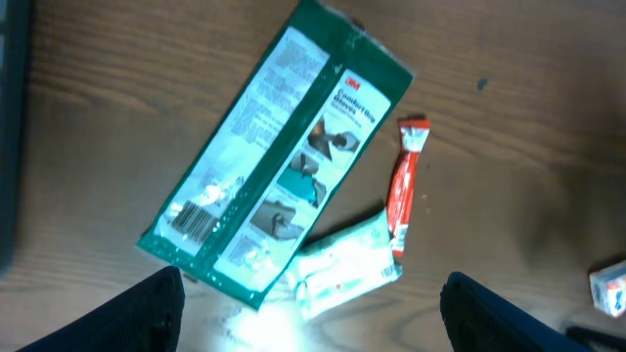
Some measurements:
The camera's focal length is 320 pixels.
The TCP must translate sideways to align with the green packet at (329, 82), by 1.3 cm right.
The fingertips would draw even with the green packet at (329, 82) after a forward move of 25.0 cm.
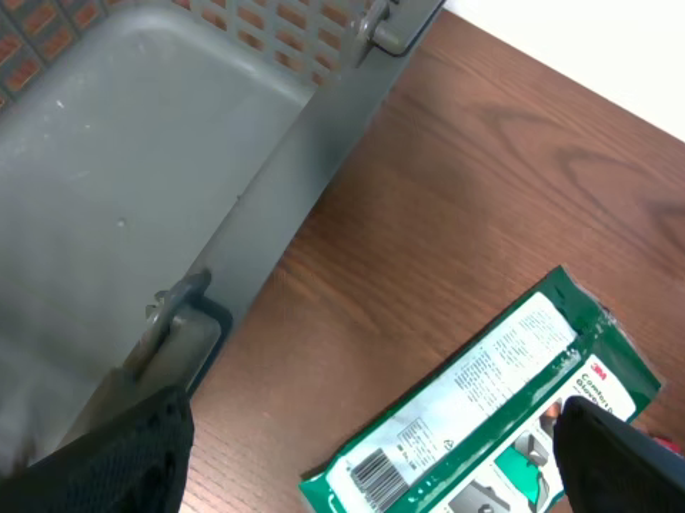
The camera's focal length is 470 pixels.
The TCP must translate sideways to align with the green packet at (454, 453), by 6.7 cm right.
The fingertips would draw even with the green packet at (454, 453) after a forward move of 18.2 cm.
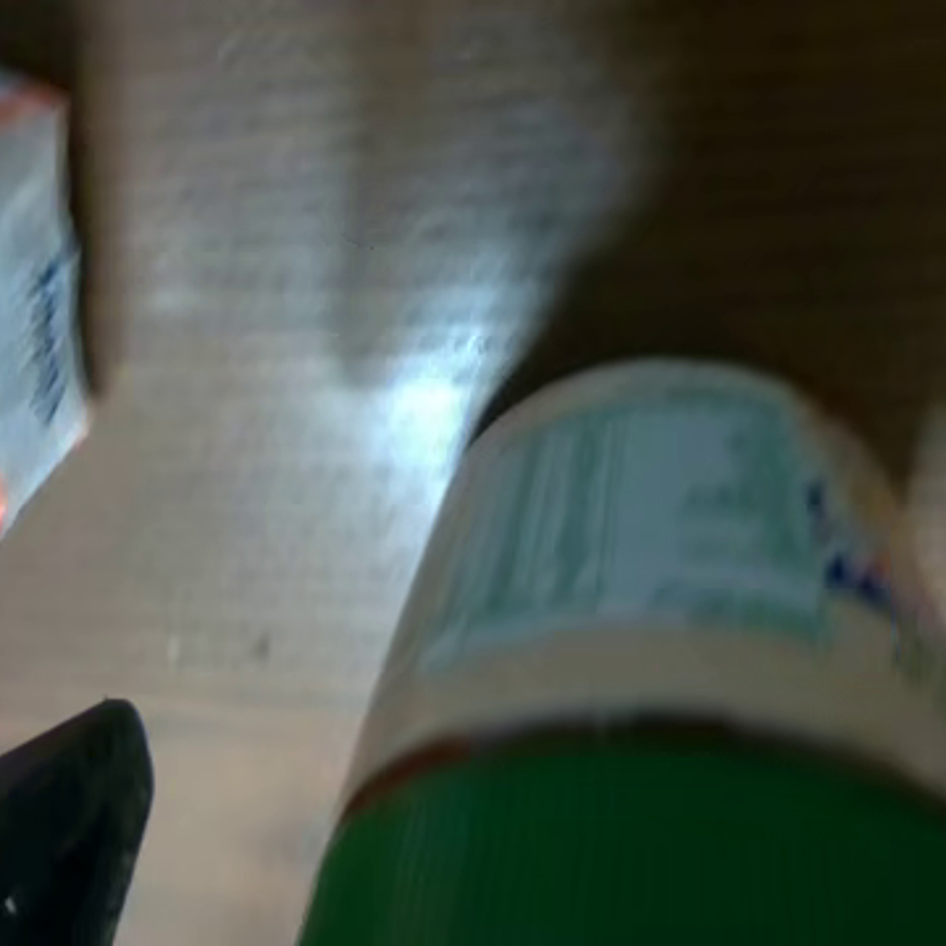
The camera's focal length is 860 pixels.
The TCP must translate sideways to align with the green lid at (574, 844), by 0.2 cm right.
